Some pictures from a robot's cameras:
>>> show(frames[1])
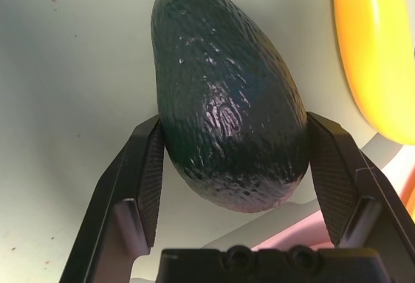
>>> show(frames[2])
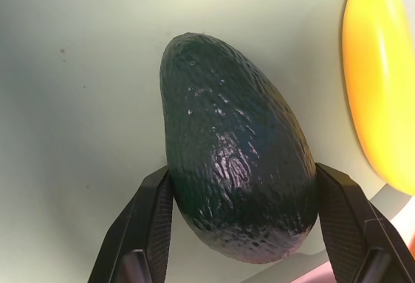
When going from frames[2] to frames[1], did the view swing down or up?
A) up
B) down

B

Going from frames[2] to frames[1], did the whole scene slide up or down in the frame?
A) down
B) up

B

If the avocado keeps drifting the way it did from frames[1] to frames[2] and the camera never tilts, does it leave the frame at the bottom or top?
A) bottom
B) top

A

